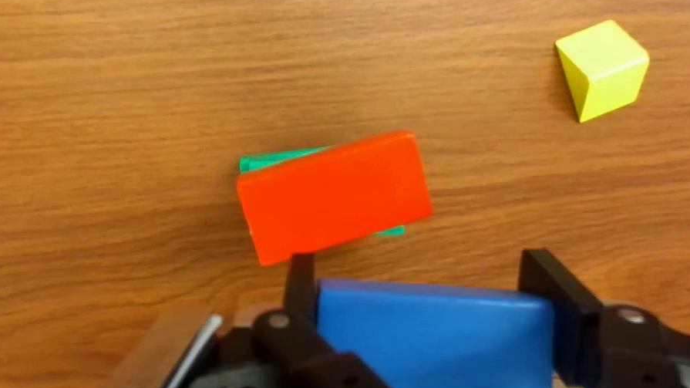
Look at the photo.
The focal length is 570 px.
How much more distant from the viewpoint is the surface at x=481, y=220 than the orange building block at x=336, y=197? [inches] 3.8
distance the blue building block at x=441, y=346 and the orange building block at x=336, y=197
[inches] 2.5
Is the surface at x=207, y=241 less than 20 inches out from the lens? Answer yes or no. Yes.
